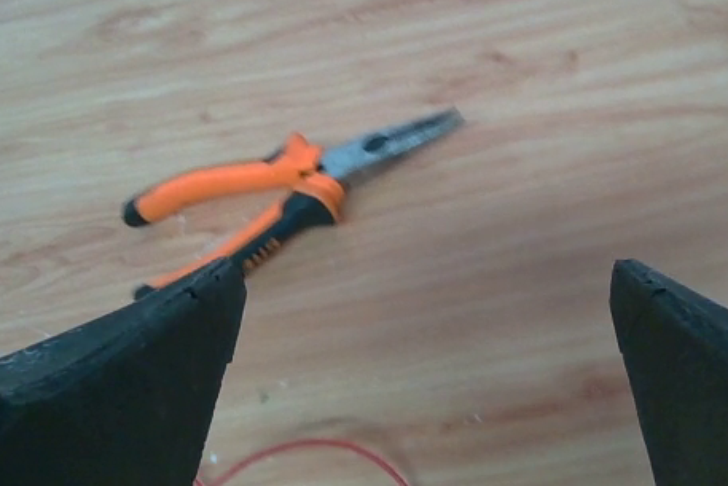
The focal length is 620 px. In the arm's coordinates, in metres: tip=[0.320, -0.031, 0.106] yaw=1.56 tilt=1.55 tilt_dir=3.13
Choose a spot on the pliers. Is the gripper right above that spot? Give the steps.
Pliers: at (317, 172)
Where the gripper would land: (444, 412)
Error right in the image ~ -0.053 m
Error up in the image ~ 0.103 m
Image right, in the arm's axes = (cos(yaw), sin(yaw)) = (cos(1.56), sin(1.56)) = (0.011, 1.000)
Image up, in the arm's axes = (-sin(yaw), cos(yaw)) = (-1.000, 0.011)
Move = error right * image right + error up * image up = -0.053 * (0.011, 1.000) + 0.103 * (-1.000, 0.011) = (-0.104, -0.052) m
Goal = tip + move = (0.320, -0.031) + (-0.104, -0.052) = (0.216, -0.083) m
Length of the move = sqrt((-0.104)**2 + (-0.052)**2) = 0.116 m
Lined up (within 0.02 m)? 0.116 >= 0.02, so no
